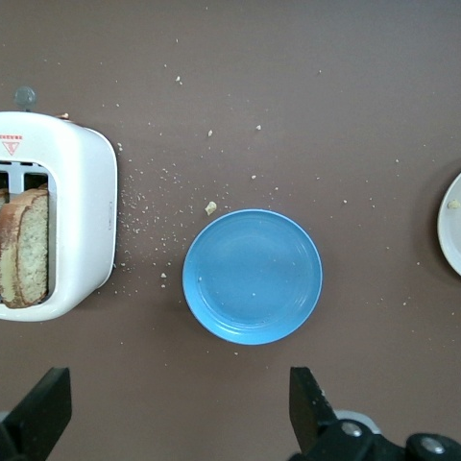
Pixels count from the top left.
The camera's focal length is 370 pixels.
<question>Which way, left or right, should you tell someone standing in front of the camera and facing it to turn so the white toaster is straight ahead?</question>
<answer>right</answer>
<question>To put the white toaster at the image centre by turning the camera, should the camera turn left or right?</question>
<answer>left</answer>
